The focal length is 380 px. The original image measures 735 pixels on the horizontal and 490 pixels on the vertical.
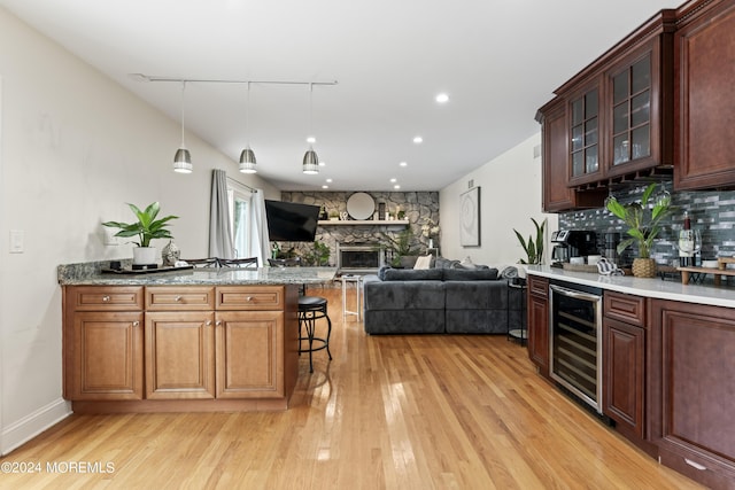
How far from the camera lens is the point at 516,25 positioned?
7.45ft

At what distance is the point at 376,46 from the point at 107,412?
10.0 ft

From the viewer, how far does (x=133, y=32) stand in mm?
2324

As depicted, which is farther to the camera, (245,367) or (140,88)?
(140,88)

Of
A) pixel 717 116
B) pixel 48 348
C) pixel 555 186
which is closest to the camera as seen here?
pixel 717 116

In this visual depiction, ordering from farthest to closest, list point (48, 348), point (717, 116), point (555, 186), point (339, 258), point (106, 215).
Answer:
point (339, 258)
point (555, 186)
point (106, 215)
point (48, 348)
point (717, 116)

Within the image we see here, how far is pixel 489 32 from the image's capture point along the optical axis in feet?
7.68

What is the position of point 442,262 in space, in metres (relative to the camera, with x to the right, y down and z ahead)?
(1.36, 0.31, 6.82)

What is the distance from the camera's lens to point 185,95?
11.0ft

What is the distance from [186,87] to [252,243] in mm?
4304

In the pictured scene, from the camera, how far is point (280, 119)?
3.98 meters

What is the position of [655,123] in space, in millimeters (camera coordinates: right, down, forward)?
(1741, -737, 2279)

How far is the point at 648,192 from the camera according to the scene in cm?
251

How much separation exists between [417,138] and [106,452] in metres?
4.21

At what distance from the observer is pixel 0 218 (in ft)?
6.77

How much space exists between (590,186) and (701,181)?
1.02m

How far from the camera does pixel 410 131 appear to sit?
446 cm

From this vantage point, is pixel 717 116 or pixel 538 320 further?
pixel 538 320

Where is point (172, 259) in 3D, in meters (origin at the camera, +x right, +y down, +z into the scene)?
(-1.75, 0.13, 3.39)

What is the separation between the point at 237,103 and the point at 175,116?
34.2 inches

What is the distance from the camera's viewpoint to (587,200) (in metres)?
3.29

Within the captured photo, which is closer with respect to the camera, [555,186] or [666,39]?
[666,39]

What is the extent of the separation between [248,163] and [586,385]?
290cm
